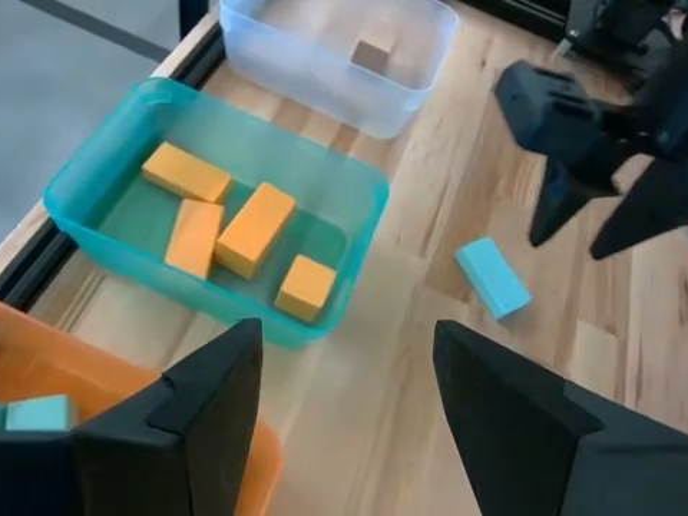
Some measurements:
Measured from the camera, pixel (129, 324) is 29 cm away.
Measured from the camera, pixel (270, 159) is 34 cm away.
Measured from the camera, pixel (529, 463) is 7 cm away.
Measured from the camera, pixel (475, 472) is 9 cm away.
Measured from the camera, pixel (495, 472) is 8 cm away.
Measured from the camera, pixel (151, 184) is 34 cm away.
